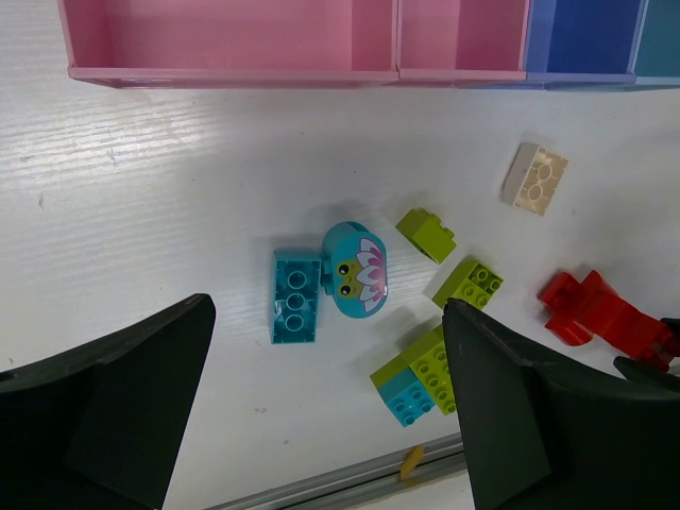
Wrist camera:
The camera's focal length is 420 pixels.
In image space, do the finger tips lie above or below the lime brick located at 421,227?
In the 2D image, the finger tips are below the lime brick located at 421,227.
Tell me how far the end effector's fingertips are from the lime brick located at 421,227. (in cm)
The lime brick located at 421,227 is 15.7 cm away.
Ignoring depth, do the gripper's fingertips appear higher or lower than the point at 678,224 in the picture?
In the picture, the gripper's fingertips appear lower than the point at 678,224.
